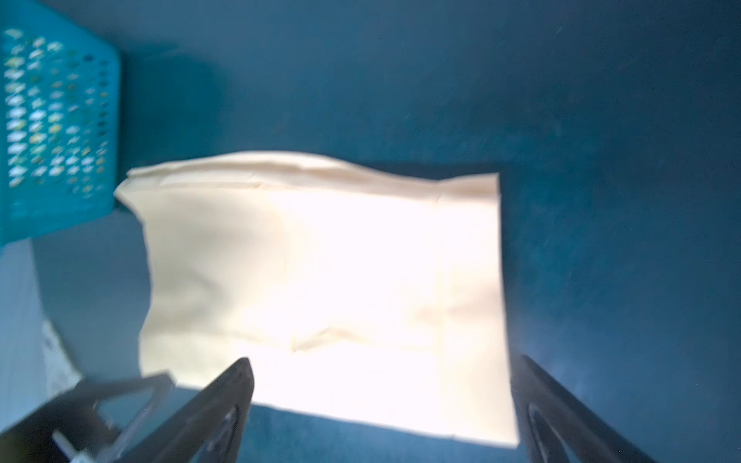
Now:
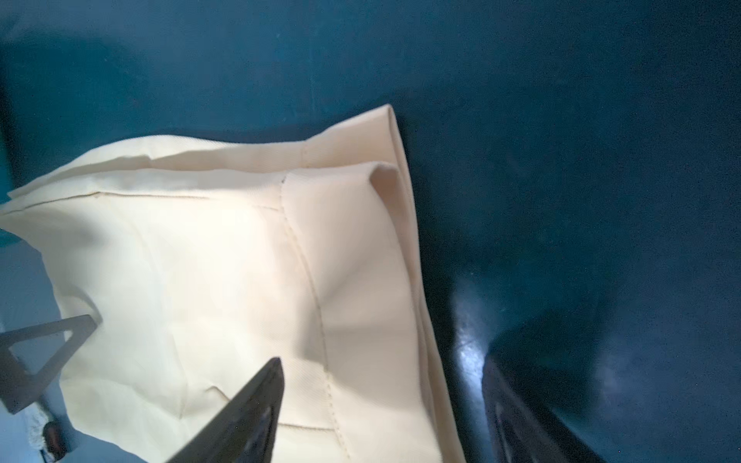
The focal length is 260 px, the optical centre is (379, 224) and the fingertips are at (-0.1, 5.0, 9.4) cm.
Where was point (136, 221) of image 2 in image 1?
[288, 212]
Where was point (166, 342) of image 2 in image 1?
[282, 298]
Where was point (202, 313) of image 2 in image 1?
[327, 281]
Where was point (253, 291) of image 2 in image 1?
[387, 271]
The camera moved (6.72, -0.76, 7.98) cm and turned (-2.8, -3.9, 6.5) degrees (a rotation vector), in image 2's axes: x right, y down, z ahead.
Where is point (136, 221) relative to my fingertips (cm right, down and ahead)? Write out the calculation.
In image 1: (288, 212)
Lens distortion: small
With the camera's turn undone = (288, 212) rotated by (2.8, 3.9, -6.5) degrees = (306, 209)
Parallax in x = 306 - 136 = 170 px
Pixels from centre = 306 - 379 = -73 px
Depth = (focal length · move right - pixels from centre · move ahead) / parallax = (260 · 6.72 - (-73) · 7.98) / 170 = (1747.2 - (-582.54)) / 170 = 2329.74 / 170 = 13.7 cm
Right of the camera = (x - centre x) · depth / focal length = (136 - 379) · 13.7 / 260 = -12.8 cm
Down from the camera = (y - centre y) · depth / focal length = (221 - 224) · 13.7 / 260 = -0.2 cm
From the fingertips = (right, down, depth) - fingertips = (-12.8, -0.2, 13.7) - (-0.1, 5.0, 9.4) = (-12.7, -5.2, 4.3) cm
Between the fingers? no
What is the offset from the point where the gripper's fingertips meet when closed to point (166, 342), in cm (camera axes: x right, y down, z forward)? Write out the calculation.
In image 1: (282, 298)
Lens distortion: small
With the camera's turn undone = (282, 298) rotated by (2.8, 3.9, -6.5) degrees = (311, 292)
Parallax in x = 311 - 166 = 145 px
Pixels from centre = 311 - 379 = -68 px
Depth = (focal length · move right - pixels from centre · move ahead) / parallax = (260 · 6.72 - (-68) · 7.98) / 145 = (1747.2 - (-542.64)) / 145 = 2289.84 / 145 = 15.8 cm
Right of the camera ≈ -13.0 cm
Down from the camera ≈ 6.7 cm
From the fingertips = (right, down, depth) - fingertips = (-13.0, 6.7, 15.8) - (-0.1, 5.0, 9.4) = (-12.9, 1.7, 6.4) cm
Between the fingers? no
